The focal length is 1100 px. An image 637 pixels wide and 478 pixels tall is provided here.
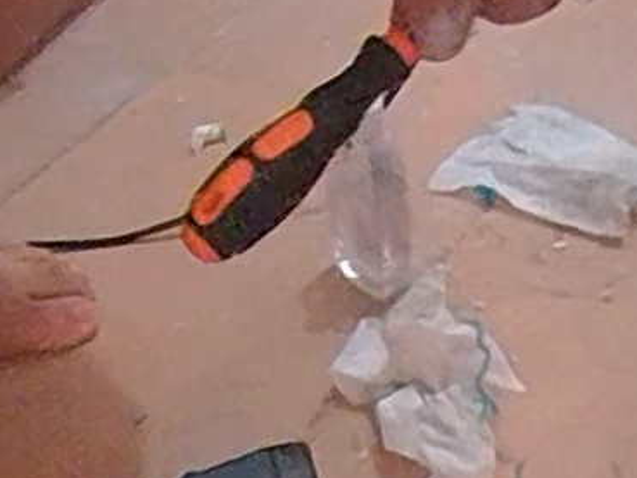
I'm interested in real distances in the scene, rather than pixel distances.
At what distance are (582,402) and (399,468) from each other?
10.2 centimetres

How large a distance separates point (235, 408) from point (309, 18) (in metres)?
0.461

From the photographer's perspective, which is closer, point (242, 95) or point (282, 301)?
point (282, 301)

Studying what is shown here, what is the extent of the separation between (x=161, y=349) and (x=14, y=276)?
103 mm

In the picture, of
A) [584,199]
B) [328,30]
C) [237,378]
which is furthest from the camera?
[328,30]

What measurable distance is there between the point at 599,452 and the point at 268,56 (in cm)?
46.8

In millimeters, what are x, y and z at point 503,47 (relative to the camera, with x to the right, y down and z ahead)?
(140, -146, 857)

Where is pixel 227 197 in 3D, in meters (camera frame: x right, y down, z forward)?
(-0.029, -0.013, 0.351)

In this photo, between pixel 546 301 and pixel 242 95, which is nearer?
pixel 546 301

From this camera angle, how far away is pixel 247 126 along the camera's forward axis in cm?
81.4

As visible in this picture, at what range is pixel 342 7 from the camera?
980 millimetres

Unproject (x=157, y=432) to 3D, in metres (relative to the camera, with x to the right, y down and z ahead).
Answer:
(-0.083, 0.101, 0.569)

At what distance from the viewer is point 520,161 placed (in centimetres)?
71.4

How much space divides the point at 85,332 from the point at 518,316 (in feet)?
0.790

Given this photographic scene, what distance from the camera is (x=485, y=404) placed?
0.519 m

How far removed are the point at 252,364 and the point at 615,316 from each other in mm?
196

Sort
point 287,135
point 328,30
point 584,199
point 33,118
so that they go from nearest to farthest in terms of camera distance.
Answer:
point 287,135
point 584,199
point 33,118
point 328,30

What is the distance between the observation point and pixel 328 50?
90.3 cm

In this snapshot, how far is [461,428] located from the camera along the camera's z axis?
1.683 ft

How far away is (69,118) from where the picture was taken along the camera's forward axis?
2.643 feet

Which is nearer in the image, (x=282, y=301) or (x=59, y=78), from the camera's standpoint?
(x=282, y=301)

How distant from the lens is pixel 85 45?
2.827 ft

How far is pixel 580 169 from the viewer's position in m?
0.684
